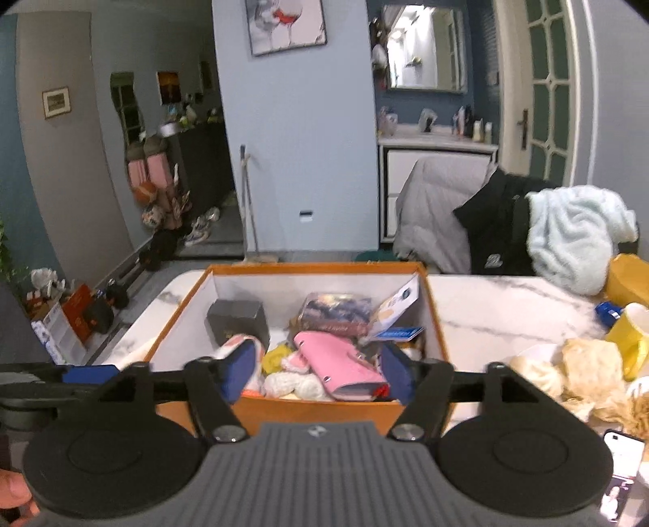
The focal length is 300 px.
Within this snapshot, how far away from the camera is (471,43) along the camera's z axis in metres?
1.603

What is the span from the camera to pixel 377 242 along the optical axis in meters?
2.014

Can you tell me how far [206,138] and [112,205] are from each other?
4.378 ft

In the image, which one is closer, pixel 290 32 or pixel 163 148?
pixel 290 32

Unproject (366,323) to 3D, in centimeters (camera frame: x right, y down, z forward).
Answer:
(5.7, 6.1, 36.5)

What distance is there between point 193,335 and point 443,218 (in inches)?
29.62

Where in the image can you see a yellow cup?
(629,333)

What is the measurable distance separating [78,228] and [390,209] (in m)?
2.279

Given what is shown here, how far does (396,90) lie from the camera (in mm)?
1881

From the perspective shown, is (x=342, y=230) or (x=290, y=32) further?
(x=342, y=230)

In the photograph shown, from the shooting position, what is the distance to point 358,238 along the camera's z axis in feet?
6.612

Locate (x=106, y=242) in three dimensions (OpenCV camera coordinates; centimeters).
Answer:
(-175.1, -25.1, 204.8)

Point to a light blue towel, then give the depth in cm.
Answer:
[576,239], 45.9 cm

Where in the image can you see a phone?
[621,466]

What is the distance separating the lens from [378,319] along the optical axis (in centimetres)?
38.2

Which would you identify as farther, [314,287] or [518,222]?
[518,222]

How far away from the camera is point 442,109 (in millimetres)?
1924

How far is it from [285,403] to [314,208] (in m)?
1.785

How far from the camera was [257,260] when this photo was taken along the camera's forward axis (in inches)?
78.07

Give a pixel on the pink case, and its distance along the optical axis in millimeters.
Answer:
[341,365], 313 millimeters

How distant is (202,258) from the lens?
7.592 ft
